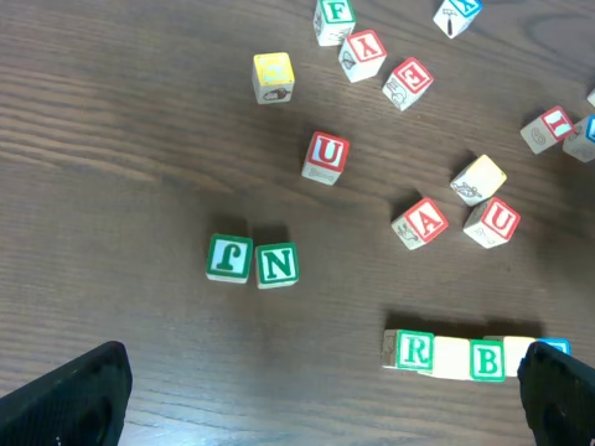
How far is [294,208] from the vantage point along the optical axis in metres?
0.344

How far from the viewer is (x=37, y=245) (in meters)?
0.307

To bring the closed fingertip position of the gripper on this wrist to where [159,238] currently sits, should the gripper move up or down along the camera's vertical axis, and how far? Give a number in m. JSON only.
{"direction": "up", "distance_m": 0.022}

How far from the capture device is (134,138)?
0.340m

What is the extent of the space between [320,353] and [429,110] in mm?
253

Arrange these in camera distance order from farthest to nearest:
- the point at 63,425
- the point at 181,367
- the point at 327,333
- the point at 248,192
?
the point at 248,192 → the point at 327,333 → the point at 181,367 → the point at 63,425

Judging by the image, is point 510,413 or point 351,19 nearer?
point 510,413

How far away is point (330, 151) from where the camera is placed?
0.329 metres

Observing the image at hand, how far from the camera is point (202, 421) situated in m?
0.293

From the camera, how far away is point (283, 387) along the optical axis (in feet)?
1.004

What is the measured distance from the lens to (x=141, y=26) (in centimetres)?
36.8

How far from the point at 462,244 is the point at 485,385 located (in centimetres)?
12.2

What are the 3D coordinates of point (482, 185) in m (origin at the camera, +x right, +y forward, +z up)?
(0.163, 0.343, 0.033)

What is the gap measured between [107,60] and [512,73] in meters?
0.403

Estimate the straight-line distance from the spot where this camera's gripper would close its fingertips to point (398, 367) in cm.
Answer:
22.2

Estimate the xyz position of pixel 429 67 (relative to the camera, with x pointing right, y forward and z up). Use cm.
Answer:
(13.6, 40.5, 16.0)

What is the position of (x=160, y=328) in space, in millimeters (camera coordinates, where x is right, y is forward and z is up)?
(-101, 305, -79)

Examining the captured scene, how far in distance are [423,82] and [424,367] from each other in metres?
0.247

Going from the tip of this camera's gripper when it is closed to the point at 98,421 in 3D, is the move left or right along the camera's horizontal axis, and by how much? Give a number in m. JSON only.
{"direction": "left", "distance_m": 0.048}

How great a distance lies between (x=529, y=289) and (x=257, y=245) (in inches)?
9.92

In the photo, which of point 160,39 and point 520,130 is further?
point 520,130

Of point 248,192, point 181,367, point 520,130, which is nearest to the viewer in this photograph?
point 181,367

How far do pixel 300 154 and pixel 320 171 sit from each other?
1.42 inches

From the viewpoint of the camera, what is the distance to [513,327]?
34.5 centimetres

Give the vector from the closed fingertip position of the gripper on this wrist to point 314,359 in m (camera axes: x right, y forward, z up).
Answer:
(0.009, 0.220, -0.073)

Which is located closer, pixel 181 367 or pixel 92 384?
pixel 92 384

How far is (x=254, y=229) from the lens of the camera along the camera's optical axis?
1.097 ft
